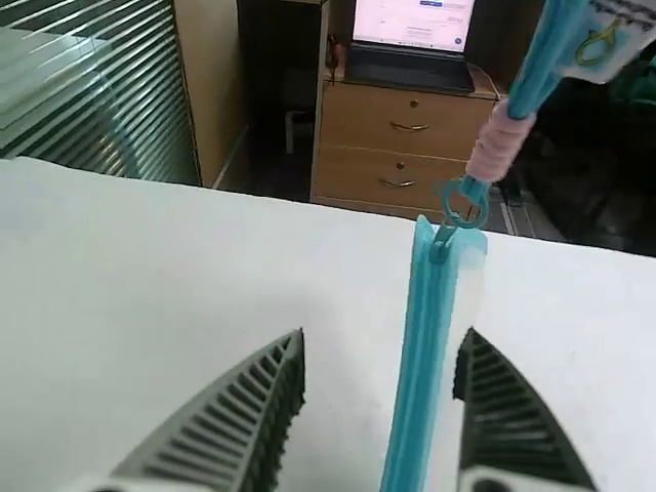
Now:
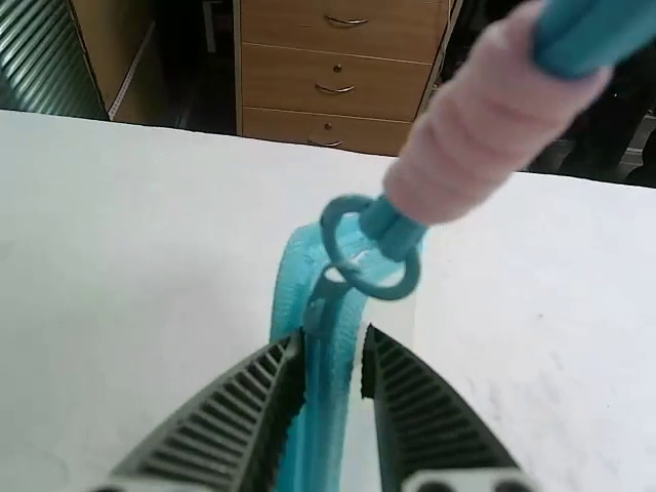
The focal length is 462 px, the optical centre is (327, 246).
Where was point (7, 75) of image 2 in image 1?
[136, 159]
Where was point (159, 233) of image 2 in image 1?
[259, 265]
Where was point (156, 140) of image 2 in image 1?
[258, 203]
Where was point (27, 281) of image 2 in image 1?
[166, 289]
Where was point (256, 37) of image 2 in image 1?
[332, 139]
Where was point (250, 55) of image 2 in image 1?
[325, 153]
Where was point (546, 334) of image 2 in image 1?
[573, 367]
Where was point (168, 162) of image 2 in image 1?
[267, 218]
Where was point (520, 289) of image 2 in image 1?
[551, 331]
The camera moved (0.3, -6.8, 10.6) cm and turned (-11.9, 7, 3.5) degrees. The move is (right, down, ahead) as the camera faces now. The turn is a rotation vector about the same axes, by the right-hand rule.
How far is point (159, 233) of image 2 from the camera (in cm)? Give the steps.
Match in image 1: (259, 265)
Lens distortion: small
Without the rotation = (259, 265) rotated by (11.9, -7, -3.5) degrees = (197, 174)
Parallax in y = 174 - 233 = -59 px
Pixels from centre = 174 - 246 = -72 px
Depth = (focal length * move down - pixels from centre * move ahead) / parallax = (462 * (-6.8) - (-72) * 10.6) / (-59) = (-3141.6 - (-763.2)) / (-59) = -2378.4 / (-59) = 40.3 cm
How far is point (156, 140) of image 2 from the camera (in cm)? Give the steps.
Match in image 1: (258, 203)
Lens distortion: small
Without the rotation = (258, 203) rotated by (11.9, -7, -3.5) degrees = (189, 107)
Parallax in x = 189 - 156 = 33 px
Pixels from centre = 189 - 327 = -138 px
Depth = (focal length * move right - pixels from centre * move ahead) / parallax = (462 * 0.3 - (-138) * 10.6) / 33 = (138.6 - (-1462.8)) / 33 = 1601.4 / 33 = 48.5 cm
